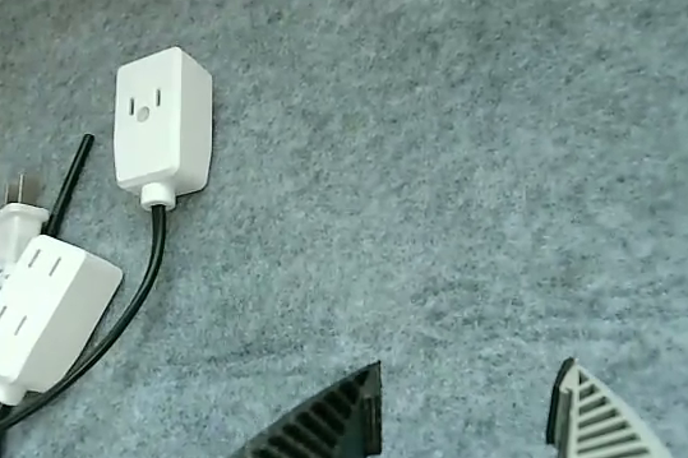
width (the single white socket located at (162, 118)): 33mm
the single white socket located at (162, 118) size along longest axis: 56mm
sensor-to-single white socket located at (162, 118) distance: 198mm
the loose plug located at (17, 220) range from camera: 215mm
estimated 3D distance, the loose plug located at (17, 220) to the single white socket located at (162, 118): 71mm
